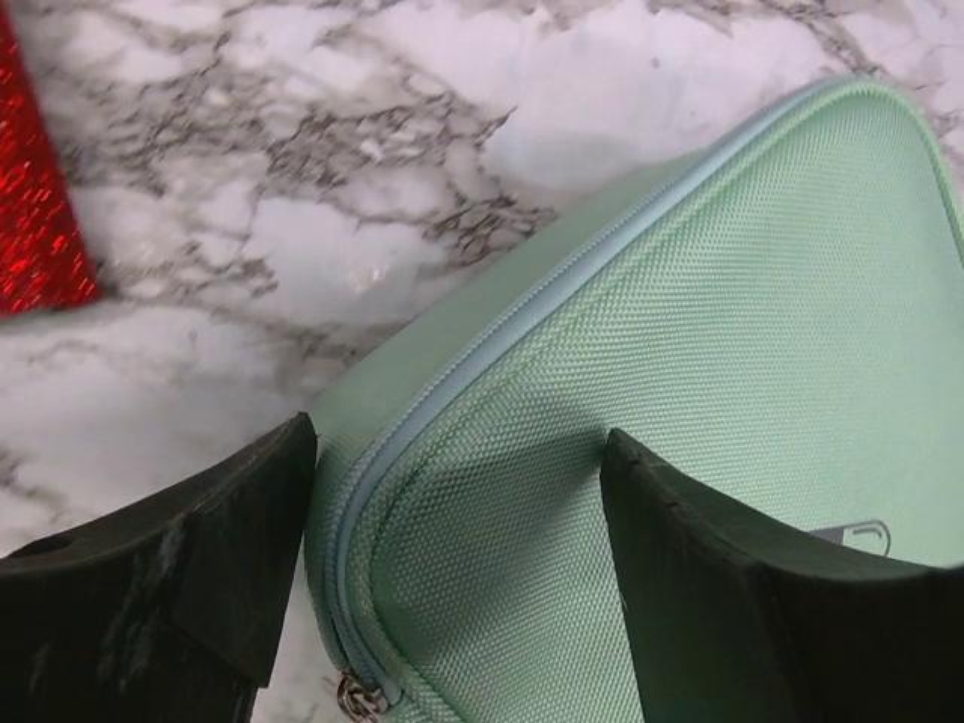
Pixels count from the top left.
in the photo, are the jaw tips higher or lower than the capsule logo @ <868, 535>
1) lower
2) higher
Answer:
2)
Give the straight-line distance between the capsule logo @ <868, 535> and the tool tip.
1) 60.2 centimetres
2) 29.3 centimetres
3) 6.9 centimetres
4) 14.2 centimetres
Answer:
4)
